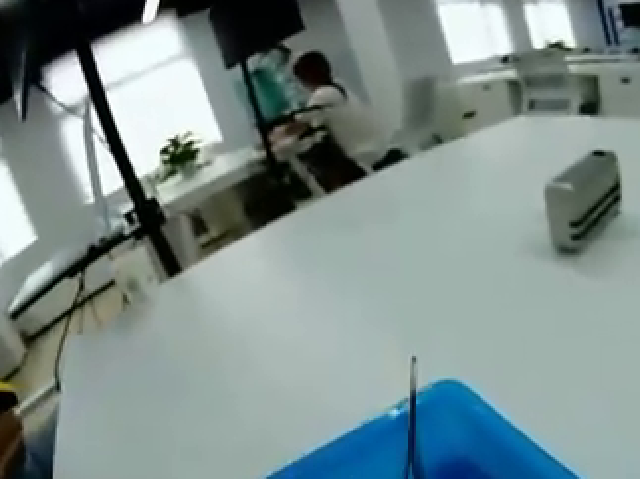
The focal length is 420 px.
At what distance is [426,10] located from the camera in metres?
3.791

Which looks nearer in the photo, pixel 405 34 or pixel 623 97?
pixel 623 97

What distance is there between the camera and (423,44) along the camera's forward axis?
3834 mm

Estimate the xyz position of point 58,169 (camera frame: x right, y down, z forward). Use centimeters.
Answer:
(-268.8, -79.4, 363.4)

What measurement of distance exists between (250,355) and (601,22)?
282.61 inches

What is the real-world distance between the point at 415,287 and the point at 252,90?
62.64 inches

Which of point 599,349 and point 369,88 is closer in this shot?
point 599,349

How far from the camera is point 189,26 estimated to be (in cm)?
401.3

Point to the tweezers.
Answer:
[411, 414]

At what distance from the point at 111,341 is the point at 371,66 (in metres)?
4.047

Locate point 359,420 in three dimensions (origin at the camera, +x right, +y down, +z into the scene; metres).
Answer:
(0.022, 0.112, 0.243)

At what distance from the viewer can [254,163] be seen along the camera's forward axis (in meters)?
2.127

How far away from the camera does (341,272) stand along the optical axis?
1.500ft

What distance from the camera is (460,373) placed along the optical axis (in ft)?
0.810

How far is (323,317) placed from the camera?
37.9cm

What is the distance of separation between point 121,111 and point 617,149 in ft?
14.217

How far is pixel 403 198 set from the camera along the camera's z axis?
0.628 m

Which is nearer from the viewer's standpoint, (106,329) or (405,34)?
(106,329)
